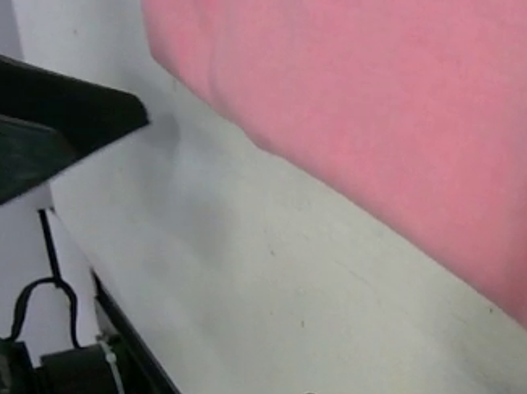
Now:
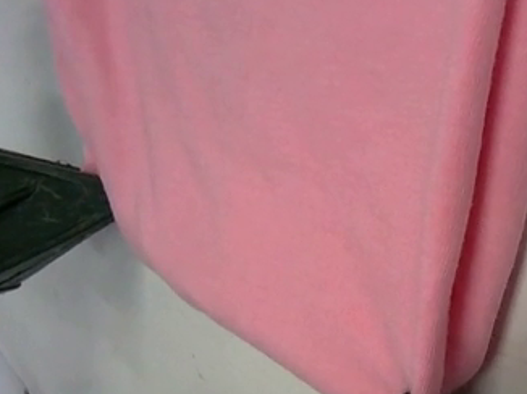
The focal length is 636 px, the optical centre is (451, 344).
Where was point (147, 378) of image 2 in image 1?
[214, 255]
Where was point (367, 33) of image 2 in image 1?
out of view
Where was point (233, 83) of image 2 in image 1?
out of view
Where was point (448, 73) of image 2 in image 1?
out of view
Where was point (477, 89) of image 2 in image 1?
out of view
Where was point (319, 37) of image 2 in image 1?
out of view
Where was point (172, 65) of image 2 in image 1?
out of view
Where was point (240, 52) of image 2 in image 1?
out of view
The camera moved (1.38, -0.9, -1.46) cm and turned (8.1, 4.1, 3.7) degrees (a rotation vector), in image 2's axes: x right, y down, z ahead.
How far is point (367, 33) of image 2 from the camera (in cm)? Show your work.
Same point in image 1: out of view, so can't triangulate
Depth ≈ 13.7 cm
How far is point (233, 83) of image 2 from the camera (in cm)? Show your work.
Same point in image 1: out of view, so can't triangulate
Depth ≈ 18.2 cm
